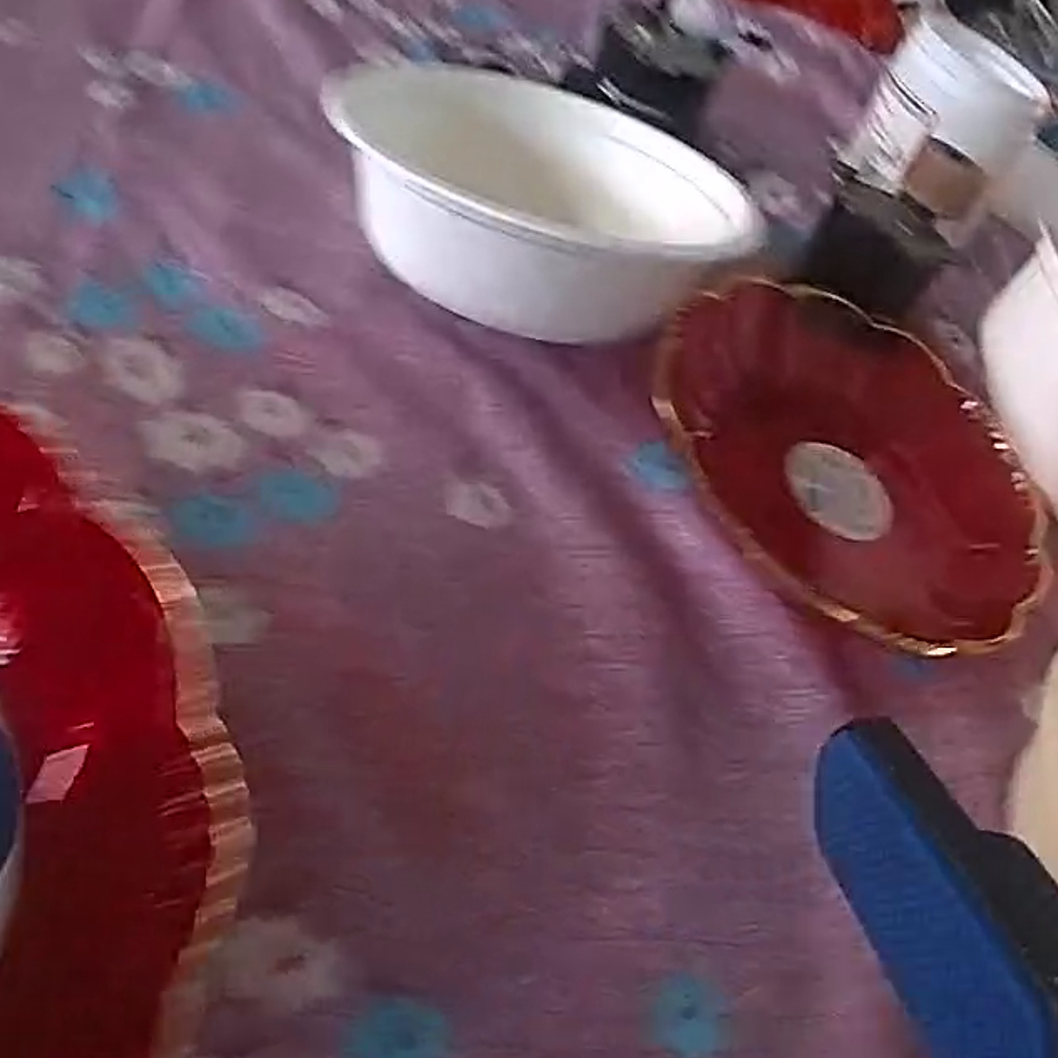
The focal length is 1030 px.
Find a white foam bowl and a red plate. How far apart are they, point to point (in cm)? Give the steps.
White foam bowl: at (631, 213), depth ~ 36.7 cm
Red plate: at (836, 447), depth ~ 35.8 cm
Gap in the image plane ~ 11.4 cm
Depth gap = 36.7 - 35.8 = 0.9 cm
Straight-line distance = sqrt(gap in the image plane**2 + depth gap**2) = sqrt(11.4**2 + 0.9**2) = 11.4 cm
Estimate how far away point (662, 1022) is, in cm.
20.3
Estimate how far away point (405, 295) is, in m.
0.347
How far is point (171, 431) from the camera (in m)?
0.283
